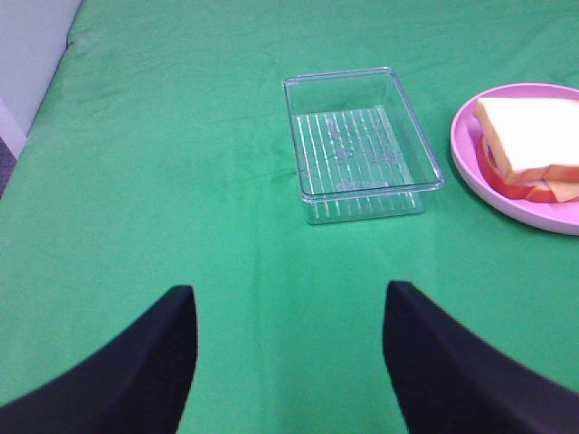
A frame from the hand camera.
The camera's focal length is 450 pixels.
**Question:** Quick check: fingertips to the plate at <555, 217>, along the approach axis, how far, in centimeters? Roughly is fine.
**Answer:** 30 cm

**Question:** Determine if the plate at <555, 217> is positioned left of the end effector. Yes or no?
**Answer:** No

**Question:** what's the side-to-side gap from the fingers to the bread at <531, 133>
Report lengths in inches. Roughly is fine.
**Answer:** 10 in right

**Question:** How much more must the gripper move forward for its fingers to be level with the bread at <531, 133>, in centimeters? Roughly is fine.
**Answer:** 33 cm

